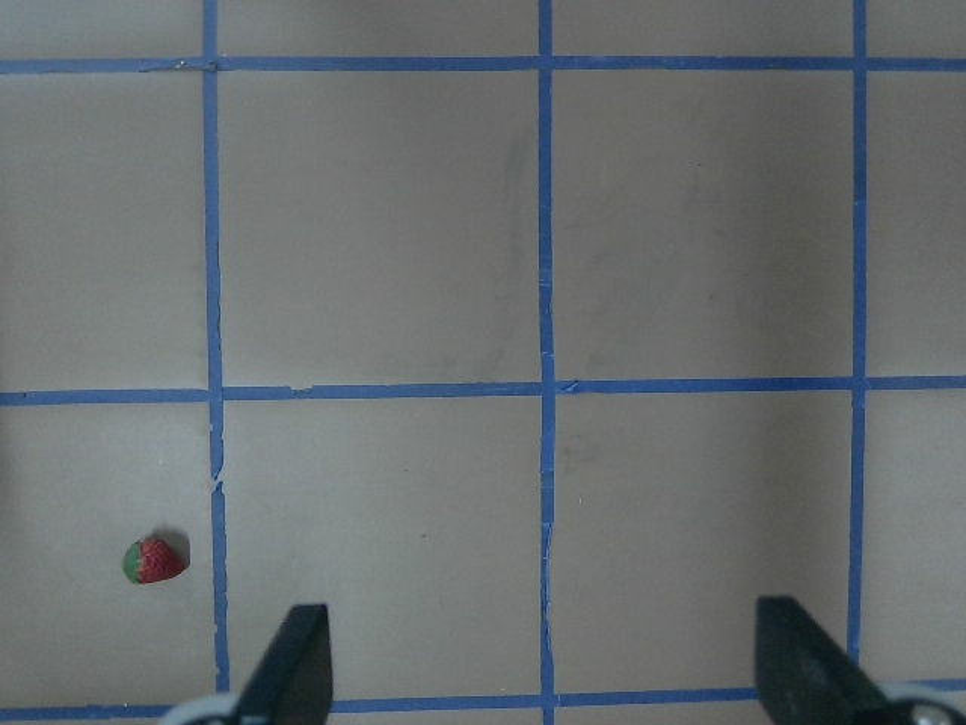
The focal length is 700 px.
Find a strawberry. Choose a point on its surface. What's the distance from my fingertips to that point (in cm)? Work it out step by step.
Where the fingertips would meet: at (538, 618), depth ≈ 16.0 cm
Strawberry: at (153, 562), depth ≈ 49.0 cm
Ahead = object depth - fingertip depth = 49.0 - 16.0 = 33.0 cm
Right of the fingertips ≈ -24.5 cm
Down from the fingertips ≈ 8.0 cm
Straight-line distance = sqrt(ahead^2 + right^2 + down^2) = sqrt(33.0^2 + (-24.5)^2 + 8.0^2) = 41.9 cm
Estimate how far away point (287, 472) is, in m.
0.514
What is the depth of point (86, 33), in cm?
49.7
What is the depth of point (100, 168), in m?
0.501
